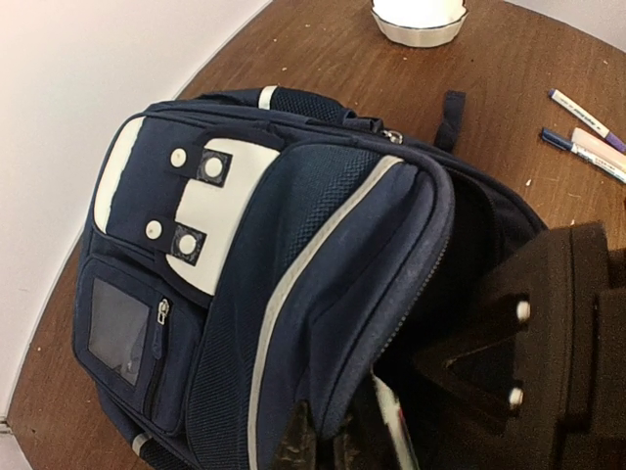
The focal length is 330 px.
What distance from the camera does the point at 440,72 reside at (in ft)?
1.216

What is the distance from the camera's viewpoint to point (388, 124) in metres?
0.359

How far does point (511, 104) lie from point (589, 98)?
129mm

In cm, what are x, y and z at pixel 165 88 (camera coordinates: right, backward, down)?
(-26.3, -47.5, -26.4)

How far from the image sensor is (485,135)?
32.8 cm

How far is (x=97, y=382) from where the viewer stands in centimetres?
24.6

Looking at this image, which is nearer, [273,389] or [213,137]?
[273,389]

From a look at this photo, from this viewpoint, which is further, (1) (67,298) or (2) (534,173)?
(1) (67,298)

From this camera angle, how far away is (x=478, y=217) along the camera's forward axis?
0.150m

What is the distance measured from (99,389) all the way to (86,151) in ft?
1.143

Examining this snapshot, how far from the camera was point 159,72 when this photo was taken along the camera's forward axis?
0.451m

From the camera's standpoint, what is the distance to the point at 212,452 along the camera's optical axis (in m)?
0.177

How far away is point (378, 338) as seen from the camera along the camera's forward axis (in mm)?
80

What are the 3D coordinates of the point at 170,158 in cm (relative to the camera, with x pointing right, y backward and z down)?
(-12.0, -23.9, -6.9)

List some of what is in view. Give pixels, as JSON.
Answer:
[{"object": "student bag", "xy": [323, 245]}]

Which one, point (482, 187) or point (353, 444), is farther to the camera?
point (482, 187)

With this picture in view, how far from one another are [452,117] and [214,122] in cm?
26.4

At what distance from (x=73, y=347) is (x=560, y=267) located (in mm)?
377
